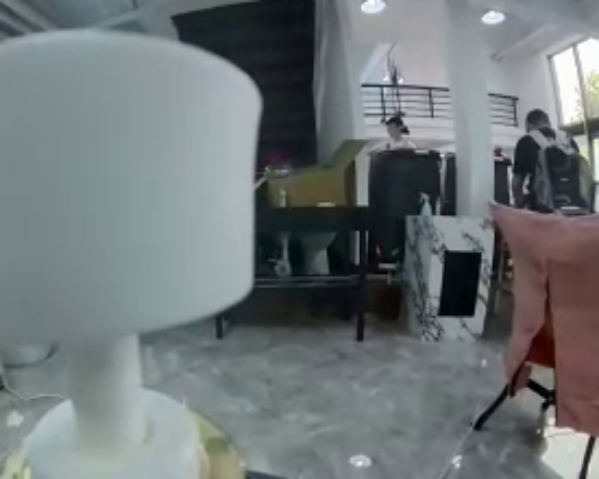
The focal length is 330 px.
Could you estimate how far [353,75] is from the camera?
2819 millimetres

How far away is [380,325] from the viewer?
8.381 ft

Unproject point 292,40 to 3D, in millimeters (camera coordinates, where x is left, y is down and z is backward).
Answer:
(-56, -1942, -3227)

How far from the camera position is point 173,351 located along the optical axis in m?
1.82

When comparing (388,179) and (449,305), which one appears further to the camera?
(388,179)

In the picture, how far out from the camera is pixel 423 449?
44.67 inches

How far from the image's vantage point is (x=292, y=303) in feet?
8.60

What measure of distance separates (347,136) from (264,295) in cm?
154.9

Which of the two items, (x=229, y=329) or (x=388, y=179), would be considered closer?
(x=229, y=329)

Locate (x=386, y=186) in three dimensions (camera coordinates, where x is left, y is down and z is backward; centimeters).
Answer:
(-70.7, -43.1, -288.0)

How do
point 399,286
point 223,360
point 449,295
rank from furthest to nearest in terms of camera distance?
point 399,286 > point 449,295 > point 223,360

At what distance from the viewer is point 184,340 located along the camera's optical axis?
6.621 feet

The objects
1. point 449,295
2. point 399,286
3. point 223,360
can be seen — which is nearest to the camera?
point 223,360

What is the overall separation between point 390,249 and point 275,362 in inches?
59.55

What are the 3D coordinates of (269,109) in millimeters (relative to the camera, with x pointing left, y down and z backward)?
(280, -1476, -3837)

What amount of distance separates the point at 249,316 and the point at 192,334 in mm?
535

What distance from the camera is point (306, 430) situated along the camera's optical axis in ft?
3.93

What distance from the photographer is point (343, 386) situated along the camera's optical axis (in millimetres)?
1591

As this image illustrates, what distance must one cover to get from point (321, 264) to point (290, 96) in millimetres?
2013

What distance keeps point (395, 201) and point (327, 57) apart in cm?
161.2

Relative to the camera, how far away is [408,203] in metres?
2.80

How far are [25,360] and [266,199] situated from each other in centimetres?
210.6

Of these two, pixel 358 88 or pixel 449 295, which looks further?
pixel 358 88
